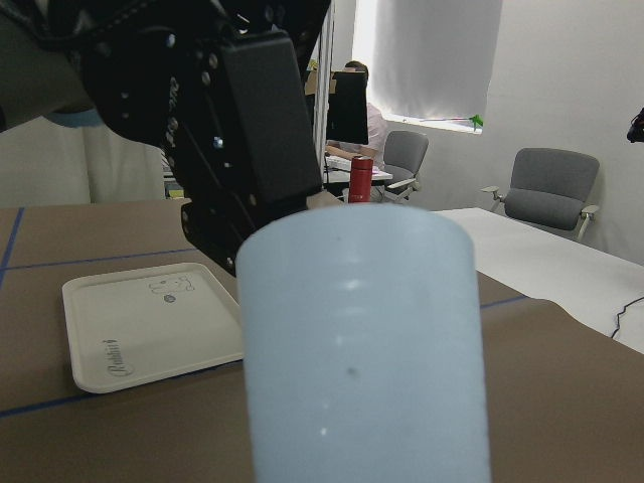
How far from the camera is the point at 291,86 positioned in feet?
0.604

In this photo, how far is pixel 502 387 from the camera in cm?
55.3

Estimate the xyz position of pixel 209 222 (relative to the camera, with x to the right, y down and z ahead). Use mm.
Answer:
(-57, -9, 235)

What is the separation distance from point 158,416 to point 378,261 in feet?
1.413

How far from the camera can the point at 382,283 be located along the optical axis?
0.123 meters

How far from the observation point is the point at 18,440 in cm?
43.1

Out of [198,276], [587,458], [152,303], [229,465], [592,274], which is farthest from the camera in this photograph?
[592,274]

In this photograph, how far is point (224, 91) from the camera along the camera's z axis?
0.590 ft

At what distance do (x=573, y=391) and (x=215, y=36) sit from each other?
566 mm

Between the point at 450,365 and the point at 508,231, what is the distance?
4.906 ft

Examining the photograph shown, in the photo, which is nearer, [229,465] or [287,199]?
[287,199]

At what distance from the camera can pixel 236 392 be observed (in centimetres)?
51.6

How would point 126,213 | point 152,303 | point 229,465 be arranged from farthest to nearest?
point 126,213 > point 152,303 > point 229,465

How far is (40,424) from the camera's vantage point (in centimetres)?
45.2

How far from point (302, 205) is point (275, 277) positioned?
0.230 feet

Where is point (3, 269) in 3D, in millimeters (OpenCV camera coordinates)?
(-537, 49, 779)

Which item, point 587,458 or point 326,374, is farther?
point 587,458

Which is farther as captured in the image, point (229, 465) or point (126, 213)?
point (126, 213)

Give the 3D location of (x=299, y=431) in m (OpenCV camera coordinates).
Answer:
(-0.006, 0.049, 0.119)

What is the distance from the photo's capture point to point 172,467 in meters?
0.414

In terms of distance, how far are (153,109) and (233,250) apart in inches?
3.06

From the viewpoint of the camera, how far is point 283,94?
0.601 feet
